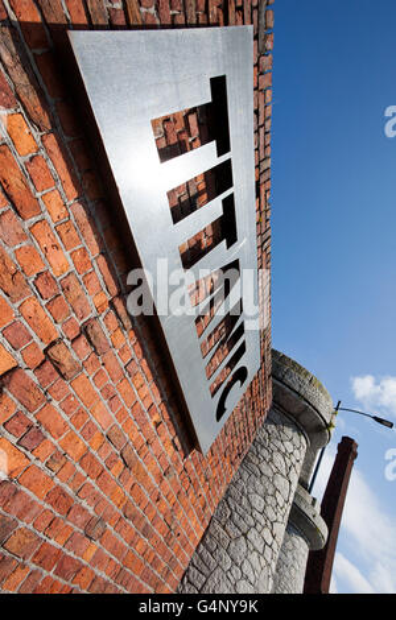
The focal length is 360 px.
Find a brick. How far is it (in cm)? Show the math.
Pixel: (62, 165)
Endpoints: (49, 133), (75, 197)
Span in pixels = sqrt((75 - 49)**2 + (197 - 133)**2) = 69 px
Physical span ~ 21.7 cm
Distance = focal length * physical span / span in pixels = 360 * 21.7 / 69 = 113.2 cm
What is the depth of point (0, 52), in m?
0.943
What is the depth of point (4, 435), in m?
1.097
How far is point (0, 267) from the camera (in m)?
1.026
